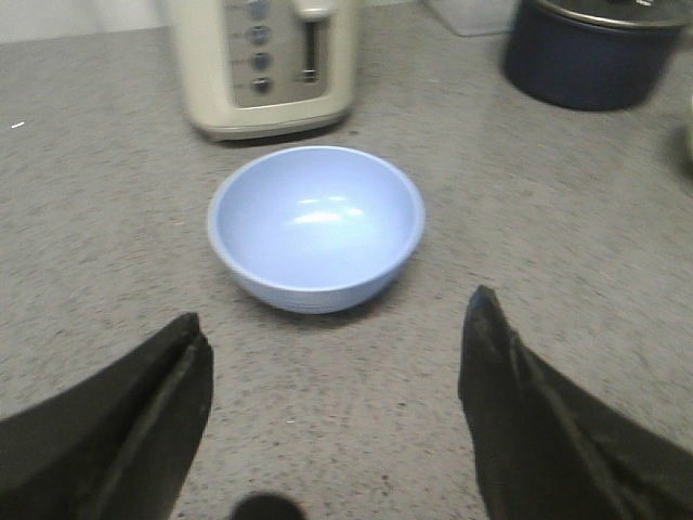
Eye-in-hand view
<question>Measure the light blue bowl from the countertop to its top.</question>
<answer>2.2 inches</answer>
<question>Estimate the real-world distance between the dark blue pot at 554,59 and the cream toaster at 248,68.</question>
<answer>11.3 inches</answer>
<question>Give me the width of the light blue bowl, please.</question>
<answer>5.2 inches</answer>
